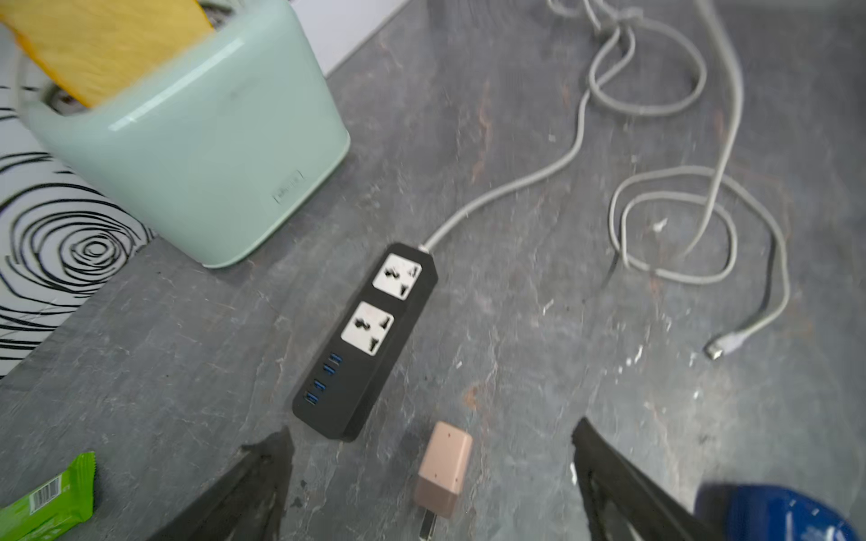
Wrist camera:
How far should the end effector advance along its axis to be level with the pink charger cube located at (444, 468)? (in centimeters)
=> approx. 5.3 cm
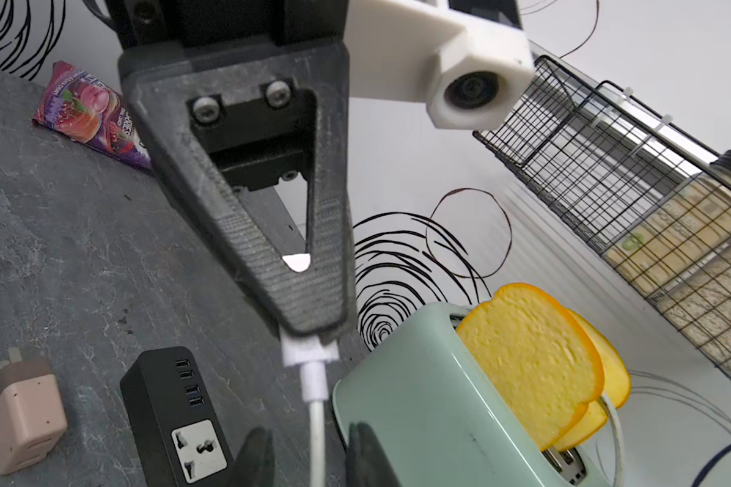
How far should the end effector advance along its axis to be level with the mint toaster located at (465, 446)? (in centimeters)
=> approx. 15.3 cm
